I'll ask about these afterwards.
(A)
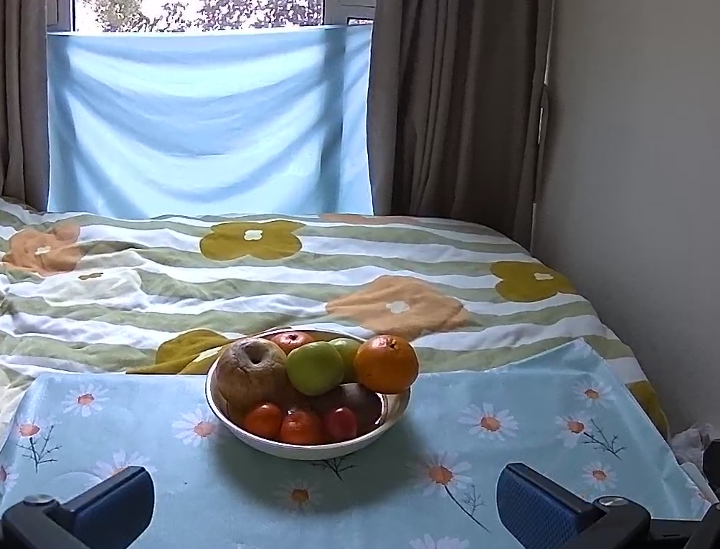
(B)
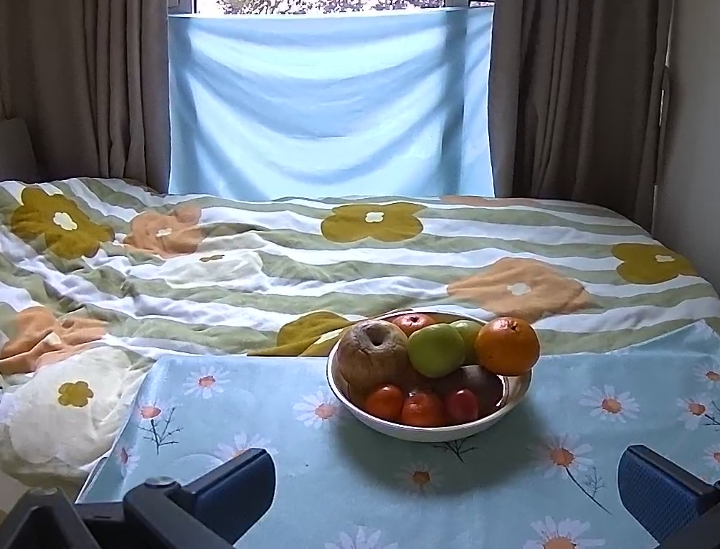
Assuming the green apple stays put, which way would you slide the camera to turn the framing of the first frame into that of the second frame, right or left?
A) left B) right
A

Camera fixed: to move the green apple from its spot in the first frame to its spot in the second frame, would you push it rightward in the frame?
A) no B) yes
B

